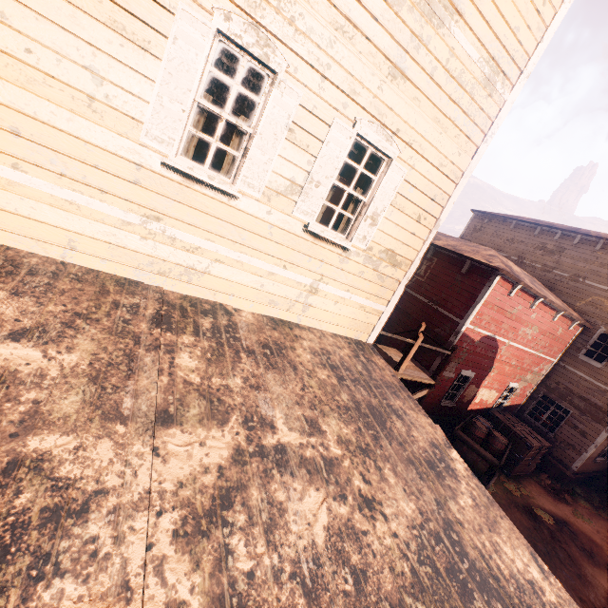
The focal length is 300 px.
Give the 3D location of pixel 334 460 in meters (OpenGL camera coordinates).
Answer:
(0.31, -1.57, -3.06)

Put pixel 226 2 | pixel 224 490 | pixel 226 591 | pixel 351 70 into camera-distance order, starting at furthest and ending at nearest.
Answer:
pixel 351 70
pixel 226 2
pixel 224 490
pixel 226 591

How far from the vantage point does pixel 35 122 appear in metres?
3.02

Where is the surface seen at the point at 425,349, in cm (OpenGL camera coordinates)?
(463, -172, -1162)

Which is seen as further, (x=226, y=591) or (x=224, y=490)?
(x=224, y=490)

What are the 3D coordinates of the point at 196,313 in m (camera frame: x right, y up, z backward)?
(-1.44, -0.13, -4.05)

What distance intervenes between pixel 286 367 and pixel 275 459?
4.61ft

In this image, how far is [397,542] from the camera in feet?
8.57

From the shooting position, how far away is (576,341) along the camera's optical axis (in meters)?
14.7

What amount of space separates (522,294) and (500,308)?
1.03m

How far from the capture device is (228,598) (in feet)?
5.79

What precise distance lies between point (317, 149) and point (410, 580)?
185 inches

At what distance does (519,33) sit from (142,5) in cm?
519

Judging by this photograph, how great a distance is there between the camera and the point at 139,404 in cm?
253

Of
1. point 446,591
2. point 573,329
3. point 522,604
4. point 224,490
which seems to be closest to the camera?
point 224,490

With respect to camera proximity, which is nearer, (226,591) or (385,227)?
(226,591)

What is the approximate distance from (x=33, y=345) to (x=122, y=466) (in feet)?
4.32

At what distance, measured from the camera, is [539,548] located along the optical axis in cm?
959

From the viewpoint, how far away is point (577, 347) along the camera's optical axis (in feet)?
47.9

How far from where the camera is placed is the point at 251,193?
4023 millimetres

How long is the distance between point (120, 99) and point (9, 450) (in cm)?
331

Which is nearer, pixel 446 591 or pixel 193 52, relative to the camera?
pixel 446 591

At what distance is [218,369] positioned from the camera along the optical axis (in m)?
3.35
